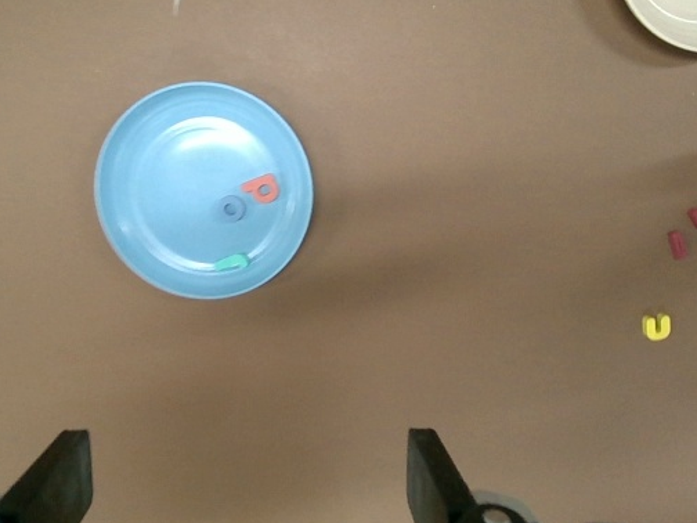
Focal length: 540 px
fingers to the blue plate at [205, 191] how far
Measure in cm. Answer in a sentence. The distance from the fingertips to the blue plate is 36.0 cm.
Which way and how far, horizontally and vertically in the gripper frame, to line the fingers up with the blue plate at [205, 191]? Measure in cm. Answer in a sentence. The alignment correction needed for the blue plate at [205, 191] in the tool frame is 6.5 cm to the left and 7.6 cm up.
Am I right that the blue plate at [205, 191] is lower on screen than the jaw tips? No.
